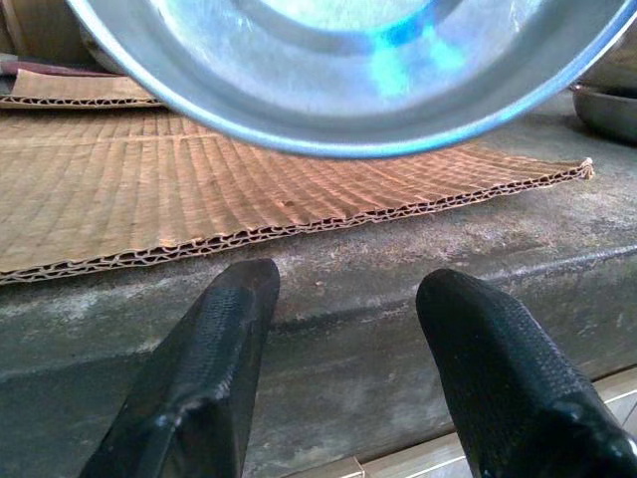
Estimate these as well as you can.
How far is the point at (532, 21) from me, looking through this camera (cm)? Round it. roughly 12 cm
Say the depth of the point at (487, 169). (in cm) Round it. roughly 19 cm
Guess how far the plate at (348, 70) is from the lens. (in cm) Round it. roughly 13 cm
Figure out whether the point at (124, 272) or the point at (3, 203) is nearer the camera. the point at (124, 272)
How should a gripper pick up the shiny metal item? Pinch it gently by the rim and keep it level.
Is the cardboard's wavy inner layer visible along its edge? Yes, it is.
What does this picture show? Two black gripper fingers point toward a worn grey ledge with a sheet of brown cardboard on it, and a shiny round metal dish is at the top of the view.
